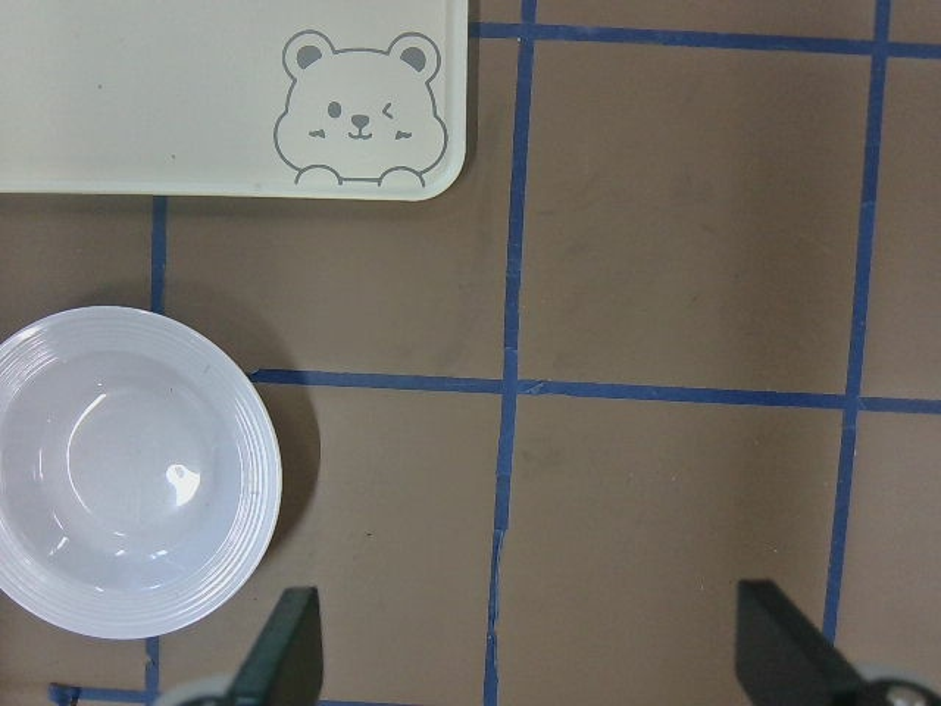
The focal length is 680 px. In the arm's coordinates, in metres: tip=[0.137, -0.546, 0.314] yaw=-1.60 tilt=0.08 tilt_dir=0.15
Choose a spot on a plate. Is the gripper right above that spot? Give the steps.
Plate: at (141, 459)
Going straight down, the gripper lands at: (499, 429)
Offset right in the picture ≈ -0.251 m
Offset up in the picture ≈ -0.017 m
Picture right, in the arm's axes = (cos(yaw), sin(yaw)) = (cos(-1.60), sin(-1.60)) = (-0.029, -1.000)
Picture up, in the arm's axes = (-sin(yaw), cos(yaw)) = (1.000, -0.029)
Move = offset right × picture right + offset up × picture up = -0.251 × (-0.029, -1.000) + (-0.017) × (1.000, -0.029) = (-0.010, 0.251) m
New position = tip + move = (0.137, -0.546) + (-0.010, 0.251) = (0.127, -0.295) m
Distance to move = √((-0.010)² + 0.251²) = 0.251 m
Lined up (within 0.02 m)? 0.251 ≥ 0.02, so no
